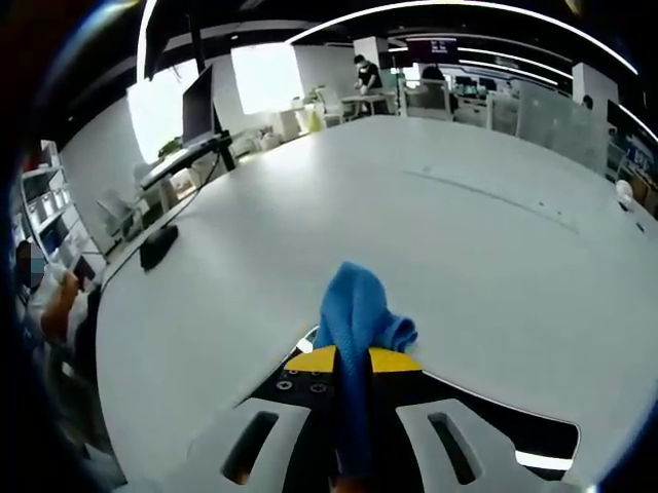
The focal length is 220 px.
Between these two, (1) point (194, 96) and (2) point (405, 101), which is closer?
(1) point (194, 96)

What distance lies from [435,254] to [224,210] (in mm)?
326

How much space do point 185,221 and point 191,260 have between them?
161 mm

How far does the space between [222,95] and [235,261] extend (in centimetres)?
495.1

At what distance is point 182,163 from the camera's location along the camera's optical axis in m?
0.46

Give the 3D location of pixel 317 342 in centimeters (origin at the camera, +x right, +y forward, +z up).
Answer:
(-1.4, 12.0, -5.3)

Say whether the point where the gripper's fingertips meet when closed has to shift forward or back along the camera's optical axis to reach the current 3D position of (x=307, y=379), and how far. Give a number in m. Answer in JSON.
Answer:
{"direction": "back", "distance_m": 0.051}

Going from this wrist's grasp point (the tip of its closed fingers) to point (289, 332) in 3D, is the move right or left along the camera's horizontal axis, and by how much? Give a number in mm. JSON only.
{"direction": "left", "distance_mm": 49}

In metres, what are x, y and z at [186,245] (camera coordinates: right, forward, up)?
(-0.233, 0.269, 0.009)

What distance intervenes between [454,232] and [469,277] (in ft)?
0.20

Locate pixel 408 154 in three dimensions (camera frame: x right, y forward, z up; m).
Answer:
(0.133, 0.385, 0.192)

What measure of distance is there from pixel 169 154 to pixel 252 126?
2.74 meters

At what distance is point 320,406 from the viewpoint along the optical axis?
0.202 ft

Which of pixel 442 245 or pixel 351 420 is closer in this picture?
pixel 351 420

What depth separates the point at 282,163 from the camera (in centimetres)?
45.7

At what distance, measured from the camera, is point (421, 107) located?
59.17 inches

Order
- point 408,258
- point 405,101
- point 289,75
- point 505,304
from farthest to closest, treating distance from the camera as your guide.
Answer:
point 289,75, point 405,101, point 408,258, point 505,304

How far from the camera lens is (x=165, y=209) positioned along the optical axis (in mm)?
1369

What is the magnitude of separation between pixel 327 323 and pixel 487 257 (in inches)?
6.14

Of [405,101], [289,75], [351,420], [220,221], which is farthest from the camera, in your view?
[289,75]

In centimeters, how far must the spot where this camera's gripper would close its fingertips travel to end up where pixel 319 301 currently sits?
5.1

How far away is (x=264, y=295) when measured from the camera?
0.18 meters

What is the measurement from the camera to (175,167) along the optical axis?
16.91 inches

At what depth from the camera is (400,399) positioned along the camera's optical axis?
0.211 feet

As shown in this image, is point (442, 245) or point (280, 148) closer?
point (442, 245)

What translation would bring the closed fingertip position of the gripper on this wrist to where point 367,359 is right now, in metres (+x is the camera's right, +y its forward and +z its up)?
(0.002, -0.029, 0.001)

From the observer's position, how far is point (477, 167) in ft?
1.04
